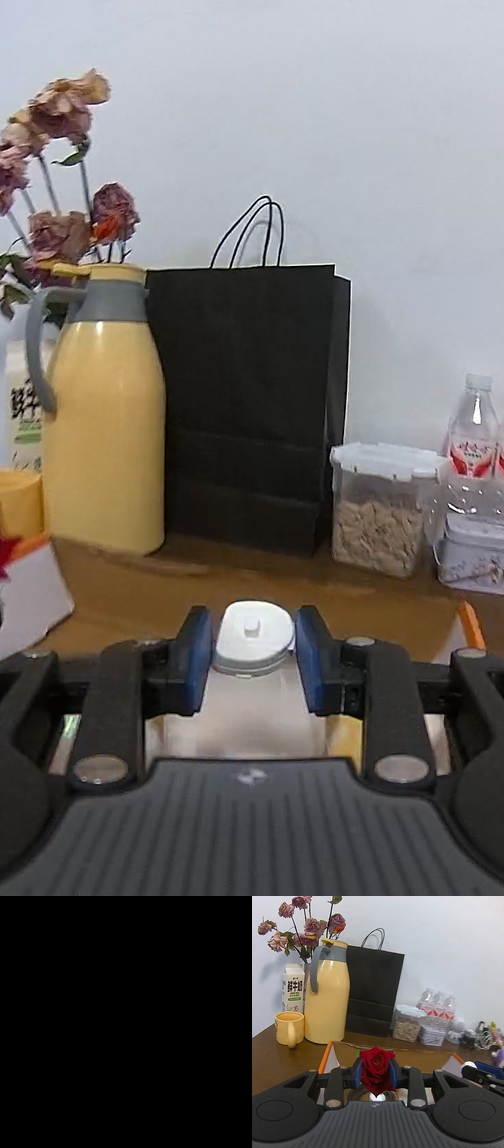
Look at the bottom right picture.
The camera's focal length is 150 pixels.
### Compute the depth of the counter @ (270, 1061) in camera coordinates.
11.0 inches

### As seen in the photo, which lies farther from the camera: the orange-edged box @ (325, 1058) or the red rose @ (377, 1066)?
the orange-edged box

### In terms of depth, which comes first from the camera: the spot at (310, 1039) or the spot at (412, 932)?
the spot at (310, 1039)

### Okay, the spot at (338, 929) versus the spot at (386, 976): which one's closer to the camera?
the spot at (338, 929)

